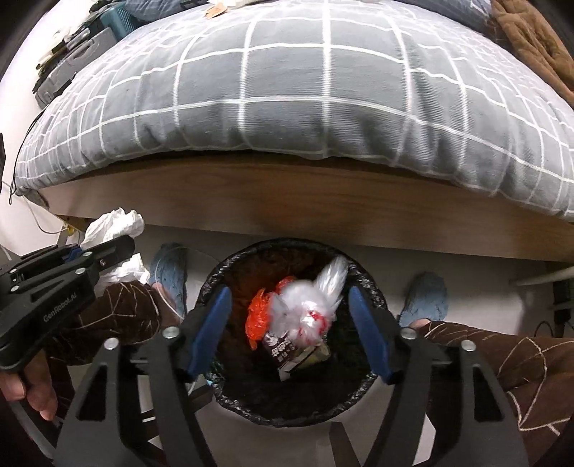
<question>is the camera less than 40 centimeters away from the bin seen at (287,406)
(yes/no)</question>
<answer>yes</answer>
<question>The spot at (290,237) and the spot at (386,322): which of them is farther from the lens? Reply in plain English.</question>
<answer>The spot at (290,237) is deeper.</answer>
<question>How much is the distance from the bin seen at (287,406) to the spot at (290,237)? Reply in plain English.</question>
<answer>roughly 25.9 centimeters</answer>
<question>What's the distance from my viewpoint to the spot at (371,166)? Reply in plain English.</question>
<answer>16.4 centimeters, roughly.</answer>
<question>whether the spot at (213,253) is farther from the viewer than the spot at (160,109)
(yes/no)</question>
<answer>yes</answer>
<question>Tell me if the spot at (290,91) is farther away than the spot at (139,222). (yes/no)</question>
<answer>no</answer>
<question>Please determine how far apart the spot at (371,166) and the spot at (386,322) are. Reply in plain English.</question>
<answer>Somewhere around 12.6 centimeters.</answer>
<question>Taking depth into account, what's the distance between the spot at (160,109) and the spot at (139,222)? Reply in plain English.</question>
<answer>Straight line: 8.8 centimeters.</answer>
